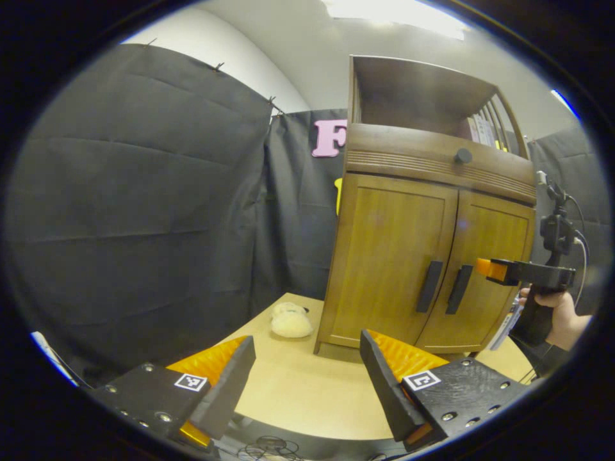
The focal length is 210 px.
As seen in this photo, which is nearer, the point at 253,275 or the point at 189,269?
the point at 189,269

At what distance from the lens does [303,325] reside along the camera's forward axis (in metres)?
0.616

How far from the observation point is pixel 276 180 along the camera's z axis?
1.258m

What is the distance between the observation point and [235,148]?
107.1 centimetres

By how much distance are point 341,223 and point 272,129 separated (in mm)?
1213

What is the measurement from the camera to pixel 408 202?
0.423 meters

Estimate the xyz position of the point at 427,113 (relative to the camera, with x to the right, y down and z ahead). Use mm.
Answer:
(542, -596, 654)

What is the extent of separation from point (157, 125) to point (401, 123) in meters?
1.058

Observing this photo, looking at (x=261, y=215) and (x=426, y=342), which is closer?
(x=426, y=342)

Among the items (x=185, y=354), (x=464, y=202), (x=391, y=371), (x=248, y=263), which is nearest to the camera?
(x=391, y=371)

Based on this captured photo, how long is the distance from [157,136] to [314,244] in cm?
104.5

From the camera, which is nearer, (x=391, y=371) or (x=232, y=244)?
(x=391, y=371)

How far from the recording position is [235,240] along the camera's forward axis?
1133mm

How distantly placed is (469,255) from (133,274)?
1109 millimetres

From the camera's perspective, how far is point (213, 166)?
36.98 inches

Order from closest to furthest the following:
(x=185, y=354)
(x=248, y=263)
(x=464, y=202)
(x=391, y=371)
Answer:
(x=391, y=371) < (x=464, y=202) < (x=185, y=354) < (x=248, y=263)

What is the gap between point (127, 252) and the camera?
0.558 meters

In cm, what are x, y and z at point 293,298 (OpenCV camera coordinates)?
(-7.1, 39.0, 97.6)

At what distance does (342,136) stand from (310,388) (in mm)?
1388

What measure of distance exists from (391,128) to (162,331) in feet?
4.126

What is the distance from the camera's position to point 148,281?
0.645 meters

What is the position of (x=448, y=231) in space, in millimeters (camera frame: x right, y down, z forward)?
(326, 1, 393)

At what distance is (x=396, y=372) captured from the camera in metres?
0.078
